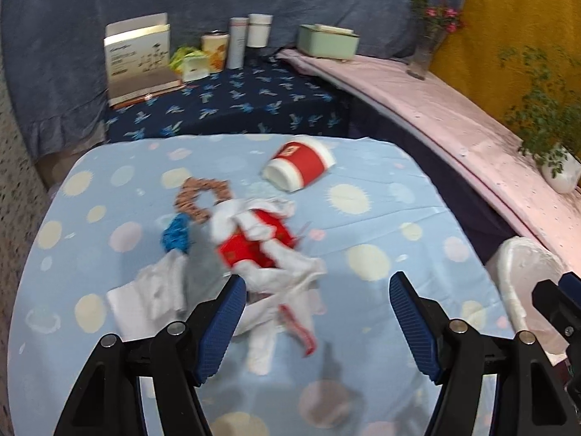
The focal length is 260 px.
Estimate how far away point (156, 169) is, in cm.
33.5
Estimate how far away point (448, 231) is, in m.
0.36
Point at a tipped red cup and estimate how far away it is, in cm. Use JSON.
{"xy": [300, 165], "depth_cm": 34.3}
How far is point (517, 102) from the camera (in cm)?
76.4
